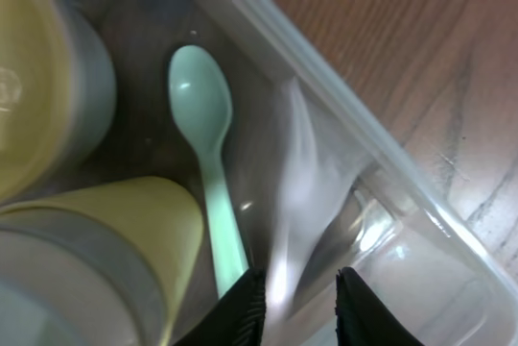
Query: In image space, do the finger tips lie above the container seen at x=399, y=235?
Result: no
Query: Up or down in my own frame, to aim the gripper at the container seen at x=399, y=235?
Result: down
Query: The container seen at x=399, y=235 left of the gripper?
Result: no
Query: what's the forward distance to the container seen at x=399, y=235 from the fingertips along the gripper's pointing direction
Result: 8.5 cm
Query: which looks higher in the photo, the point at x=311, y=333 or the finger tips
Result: the finger tips
